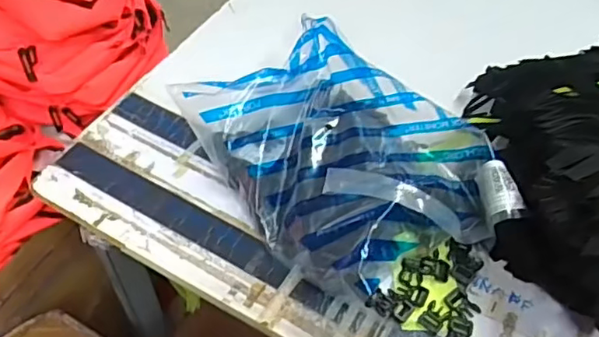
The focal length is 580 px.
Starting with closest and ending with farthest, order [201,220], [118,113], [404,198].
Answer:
[404,198], [201,220], [118,113]

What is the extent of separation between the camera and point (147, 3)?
3.439 ft

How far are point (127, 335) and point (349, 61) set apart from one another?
792 mm

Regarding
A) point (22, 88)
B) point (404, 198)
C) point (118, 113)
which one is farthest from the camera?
point (22, 88)

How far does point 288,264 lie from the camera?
574mm

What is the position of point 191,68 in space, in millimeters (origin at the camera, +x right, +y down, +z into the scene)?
(-138, -128, 757)

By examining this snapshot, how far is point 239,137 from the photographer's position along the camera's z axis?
60.4 cm

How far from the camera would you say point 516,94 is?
59.5 centimetres

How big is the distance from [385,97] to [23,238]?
0.574 meters

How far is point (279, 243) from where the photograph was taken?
0.581 metres

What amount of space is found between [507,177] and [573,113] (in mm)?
79

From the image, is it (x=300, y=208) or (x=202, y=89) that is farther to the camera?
(x=202, y=89)

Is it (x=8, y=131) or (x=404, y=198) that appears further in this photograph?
(x=8, y=131)

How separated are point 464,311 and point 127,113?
44.7 centimetres

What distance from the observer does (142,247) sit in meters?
0.585

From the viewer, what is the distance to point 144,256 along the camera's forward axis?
0.582m

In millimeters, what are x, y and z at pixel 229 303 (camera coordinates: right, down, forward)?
(-66, 129, 547)

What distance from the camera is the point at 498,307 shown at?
55.4 cm

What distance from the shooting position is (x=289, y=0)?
2.879ft

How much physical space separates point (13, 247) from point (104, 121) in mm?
302

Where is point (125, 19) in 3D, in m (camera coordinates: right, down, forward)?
(-0.270, -0.230, 0.924)

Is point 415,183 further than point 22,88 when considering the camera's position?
No

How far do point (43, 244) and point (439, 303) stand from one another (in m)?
0.656
